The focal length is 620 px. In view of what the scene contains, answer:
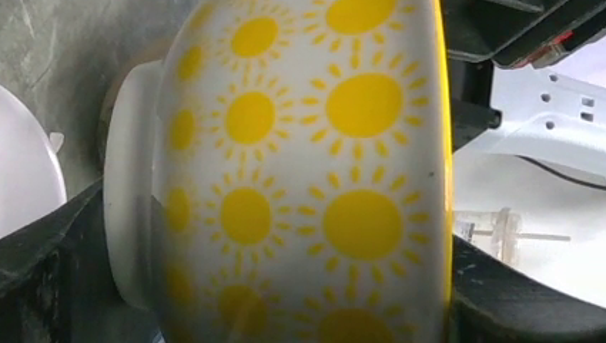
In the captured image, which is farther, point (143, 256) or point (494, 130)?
point (494, 130)

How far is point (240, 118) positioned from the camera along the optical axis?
0.093 metres

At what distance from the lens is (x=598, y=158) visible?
1.367 feet

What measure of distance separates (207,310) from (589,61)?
2.191ft

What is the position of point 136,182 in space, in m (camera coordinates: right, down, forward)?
(-0.029, 0.002, 0.107)

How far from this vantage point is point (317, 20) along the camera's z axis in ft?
0.299

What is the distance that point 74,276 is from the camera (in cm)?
9.6

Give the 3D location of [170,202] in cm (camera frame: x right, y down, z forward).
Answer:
(-2.1, 0.5, 9.7)

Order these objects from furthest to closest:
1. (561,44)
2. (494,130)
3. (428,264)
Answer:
1. (494,130)
2. (561,44)
3. (428,264)

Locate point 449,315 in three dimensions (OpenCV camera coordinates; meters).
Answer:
(0.018, 0.017, 0.077)

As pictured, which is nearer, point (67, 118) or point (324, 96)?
point (324, 96)

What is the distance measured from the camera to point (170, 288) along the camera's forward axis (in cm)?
9.8

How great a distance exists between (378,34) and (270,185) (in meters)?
0.026

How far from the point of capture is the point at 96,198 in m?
0.117

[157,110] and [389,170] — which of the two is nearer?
[389,170]

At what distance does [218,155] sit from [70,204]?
0.122ft

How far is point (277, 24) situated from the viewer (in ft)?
0.310

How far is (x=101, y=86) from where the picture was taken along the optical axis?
0.303 meters

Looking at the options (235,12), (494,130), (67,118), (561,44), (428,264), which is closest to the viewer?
(428,264)

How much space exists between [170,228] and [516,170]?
0.820 meters

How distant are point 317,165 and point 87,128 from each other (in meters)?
0.239

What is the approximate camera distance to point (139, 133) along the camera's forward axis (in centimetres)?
10.8
